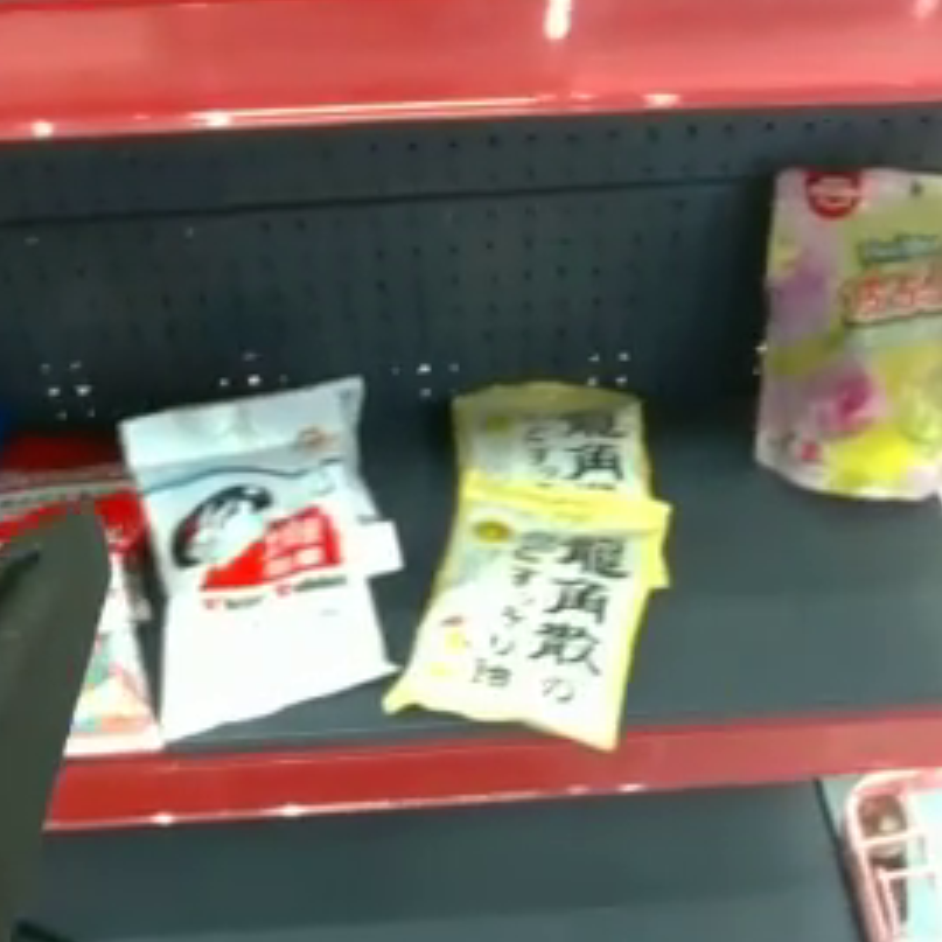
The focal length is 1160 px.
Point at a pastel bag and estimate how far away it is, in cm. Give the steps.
Position in the image: (905, 323)
Edge pixels: (880, 498), (916, 174)
Span in pixels = √((916 − 880)² + (498 − 174)²) = 326 px
Actual span ≈ 20.3 cm
Depth = focal length × actual span ÷ span in pixels = 1160 × 20.3 ÷ 326 = 72.2 cm
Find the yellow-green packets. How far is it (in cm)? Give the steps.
Position in the image: (544, 586)
Edge pixels: (436, 588), (639, 626)
Span in pixels = √((639 − 436)² + (626 − 588)²) = 207 px
Actual span ≈ 12.4 cm
Depth = focal length × actual span ÷ span in pixels = 1160 × 12.4 ÷ 207 = 69.5 cm
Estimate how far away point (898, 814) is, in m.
1.081
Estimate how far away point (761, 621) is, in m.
0.721
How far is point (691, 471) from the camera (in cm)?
80.6
